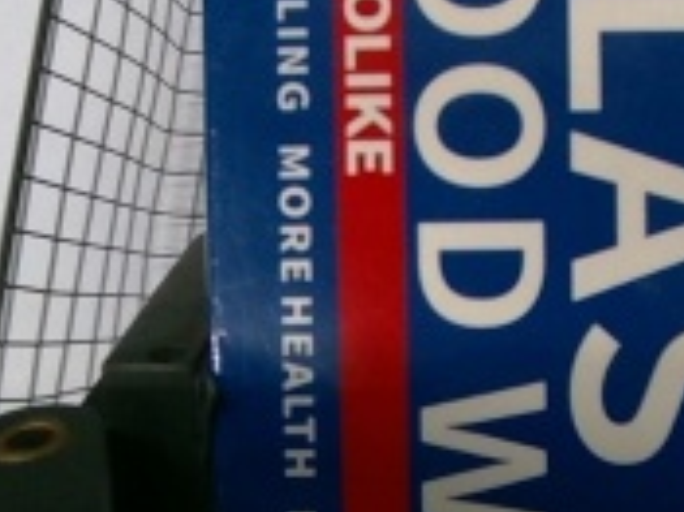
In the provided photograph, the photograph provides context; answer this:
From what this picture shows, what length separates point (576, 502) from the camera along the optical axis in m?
0.060

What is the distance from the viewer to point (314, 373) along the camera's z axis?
0.204ft

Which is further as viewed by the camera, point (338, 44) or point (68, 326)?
point (68, 326)

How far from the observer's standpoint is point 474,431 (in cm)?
6.1

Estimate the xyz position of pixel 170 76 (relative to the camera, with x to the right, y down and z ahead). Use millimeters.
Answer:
(-56, -60, 285)

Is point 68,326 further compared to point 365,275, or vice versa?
point 68,326

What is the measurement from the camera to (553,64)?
0.058 metres

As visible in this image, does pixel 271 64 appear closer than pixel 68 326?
Yes

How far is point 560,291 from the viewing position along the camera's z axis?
0.059 metres

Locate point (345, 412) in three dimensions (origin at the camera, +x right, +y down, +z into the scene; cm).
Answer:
(0.0, 1.1, 6.2)

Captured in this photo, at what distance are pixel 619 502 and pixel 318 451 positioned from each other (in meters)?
0.022

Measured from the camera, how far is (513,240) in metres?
0.059

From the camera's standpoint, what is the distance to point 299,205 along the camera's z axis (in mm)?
61

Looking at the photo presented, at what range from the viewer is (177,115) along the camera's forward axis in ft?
0.927

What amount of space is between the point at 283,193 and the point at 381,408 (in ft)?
0.055

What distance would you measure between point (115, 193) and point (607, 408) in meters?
0.248

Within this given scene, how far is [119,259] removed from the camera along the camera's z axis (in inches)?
11.18

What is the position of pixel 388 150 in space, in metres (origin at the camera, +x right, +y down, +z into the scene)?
(0.003, -0.007, 0.060)
